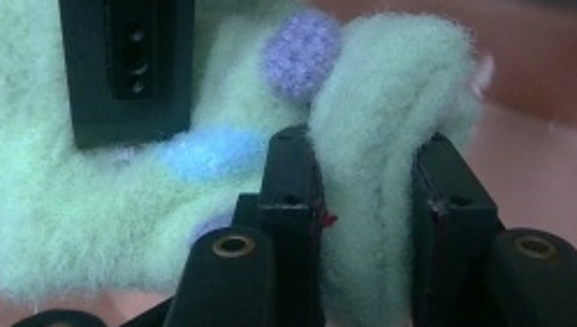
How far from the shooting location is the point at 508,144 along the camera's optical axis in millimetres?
198

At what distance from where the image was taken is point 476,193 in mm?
76

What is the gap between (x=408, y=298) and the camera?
8.9cm

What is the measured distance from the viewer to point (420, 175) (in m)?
0.084

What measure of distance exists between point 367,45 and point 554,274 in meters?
0.050

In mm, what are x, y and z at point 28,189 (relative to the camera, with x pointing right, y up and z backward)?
(-47, -5, -93)

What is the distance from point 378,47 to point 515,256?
0.043m

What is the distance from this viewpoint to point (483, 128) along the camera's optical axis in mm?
205

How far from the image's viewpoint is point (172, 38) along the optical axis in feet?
0.275

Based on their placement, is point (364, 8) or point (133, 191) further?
point (364, 8)

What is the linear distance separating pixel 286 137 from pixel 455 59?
0.035 m

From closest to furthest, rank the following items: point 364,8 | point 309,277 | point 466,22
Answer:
point 309,277
point 466,22
point 364,8

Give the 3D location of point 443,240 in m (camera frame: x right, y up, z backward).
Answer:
(0.023, -0.011, -0.074)

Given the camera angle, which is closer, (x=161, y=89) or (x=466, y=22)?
(x=161, y=89)

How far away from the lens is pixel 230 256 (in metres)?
0.068

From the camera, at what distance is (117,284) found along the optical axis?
0.094 m

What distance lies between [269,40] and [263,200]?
0.038 meters

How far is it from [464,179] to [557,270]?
0.020m

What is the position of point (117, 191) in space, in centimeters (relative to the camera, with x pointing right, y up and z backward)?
(-3.1, -0.5, -9.4)

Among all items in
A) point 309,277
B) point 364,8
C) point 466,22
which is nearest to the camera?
point 309,277

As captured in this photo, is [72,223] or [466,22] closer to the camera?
[72,223]

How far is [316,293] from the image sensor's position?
3.09 inches

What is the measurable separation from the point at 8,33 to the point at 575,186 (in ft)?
0.600
